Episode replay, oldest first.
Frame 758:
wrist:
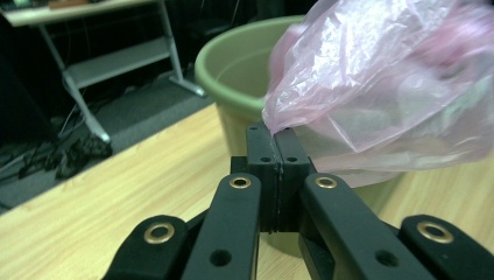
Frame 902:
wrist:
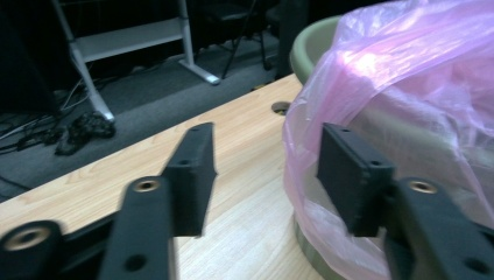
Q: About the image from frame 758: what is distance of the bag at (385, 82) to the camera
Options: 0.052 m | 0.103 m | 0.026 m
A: 0.103 m
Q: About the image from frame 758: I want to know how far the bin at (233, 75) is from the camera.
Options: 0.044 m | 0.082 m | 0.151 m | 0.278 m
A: 0.278 m
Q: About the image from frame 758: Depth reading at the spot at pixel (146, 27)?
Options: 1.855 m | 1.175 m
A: 1.855 m
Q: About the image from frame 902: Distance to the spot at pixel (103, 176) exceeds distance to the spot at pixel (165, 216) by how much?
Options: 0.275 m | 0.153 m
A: 0.275 m
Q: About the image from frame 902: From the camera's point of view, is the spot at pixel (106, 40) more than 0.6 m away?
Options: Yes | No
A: Yes
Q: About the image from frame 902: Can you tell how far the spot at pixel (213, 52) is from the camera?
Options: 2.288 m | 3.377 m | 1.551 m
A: 2.288 m
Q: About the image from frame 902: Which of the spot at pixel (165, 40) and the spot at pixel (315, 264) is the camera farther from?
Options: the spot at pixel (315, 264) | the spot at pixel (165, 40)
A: the spot at pixel (165, 40)
